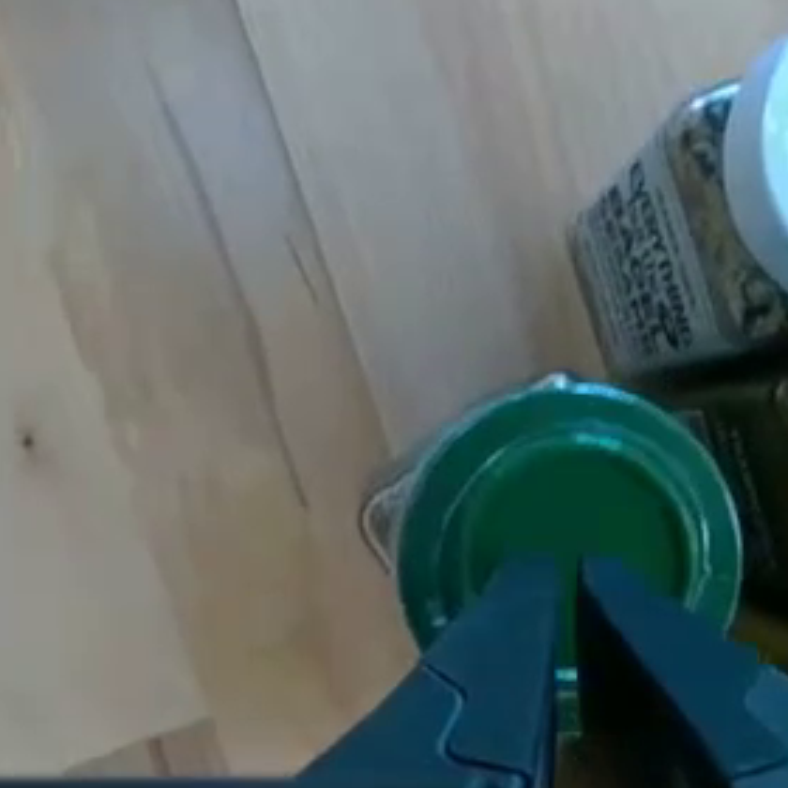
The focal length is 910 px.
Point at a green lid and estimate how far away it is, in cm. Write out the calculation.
Position in the image: (567, 474)
Edge pixels: (404, 518), (730, 500)
Size in pixels = √((730 - 404)² + (518 - 500)²) = 326 px
Real size ≈ 4.1 cm
Distance from the camera = focal length × real size / size in pixels = 910 × 4.1 / 326 = 11.4 cm
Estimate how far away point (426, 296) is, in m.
0.219
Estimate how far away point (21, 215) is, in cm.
24.9
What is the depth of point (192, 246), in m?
0.255
